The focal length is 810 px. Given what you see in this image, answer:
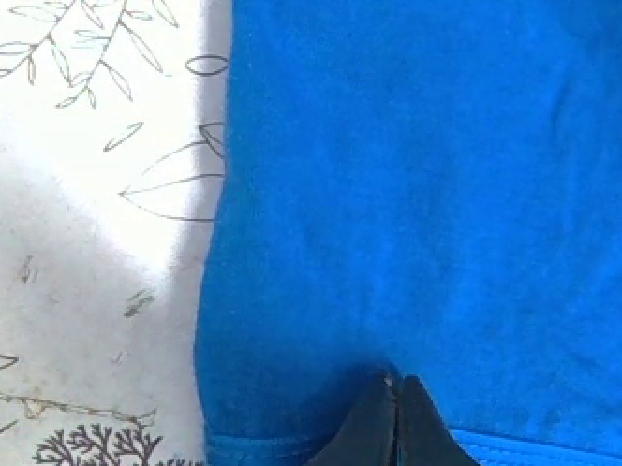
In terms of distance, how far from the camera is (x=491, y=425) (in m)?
0.161

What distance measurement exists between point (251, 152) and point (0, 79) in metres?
0.040

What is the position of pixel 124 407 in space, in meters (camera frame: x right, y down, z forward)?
(-0.031, 0.030, 0.141)

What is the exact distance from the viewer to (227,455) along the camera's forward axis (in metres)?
0.142

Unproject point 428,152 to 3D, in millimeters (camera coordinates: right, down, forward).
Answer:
(23, -15, 153)

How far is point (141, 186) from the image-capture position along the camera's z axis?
141 mm

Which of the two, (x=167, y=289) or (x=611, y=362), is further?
(x=611, y=362)

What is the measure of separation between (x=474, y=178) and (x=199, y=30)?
0.057 metres

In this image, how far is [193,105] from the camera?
143 mm

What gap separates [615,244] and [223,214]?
0.086 metres

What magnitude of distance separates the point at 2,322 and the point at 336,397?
5.8 cm

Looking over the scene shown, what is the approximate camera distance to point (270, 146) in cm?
14.3

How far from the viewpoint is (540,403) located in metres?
0.164

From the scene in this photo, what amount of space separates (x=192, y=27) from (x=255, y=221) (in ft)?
0.113

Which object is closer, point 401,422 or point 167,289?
point 401,422

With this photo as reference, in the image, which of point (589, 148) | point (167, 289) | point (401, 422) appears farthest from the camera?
point (589, 148)

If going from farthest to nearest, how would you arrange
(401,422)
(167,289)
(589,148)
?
(589,148) > (167,289) > (401,422)

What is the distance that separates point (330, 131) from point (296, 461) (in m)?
0.060

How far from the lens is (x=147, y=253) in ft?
0.464

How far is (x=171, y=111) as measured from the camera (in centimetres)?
14.2

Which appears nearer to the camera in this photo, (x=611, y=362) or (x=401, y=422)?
(x=401, y=422)

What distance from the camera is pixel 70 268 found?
0.137m

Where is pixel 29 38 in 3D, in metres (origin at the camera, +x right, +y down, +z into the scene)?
(-0.043, -0.030, 0.134)
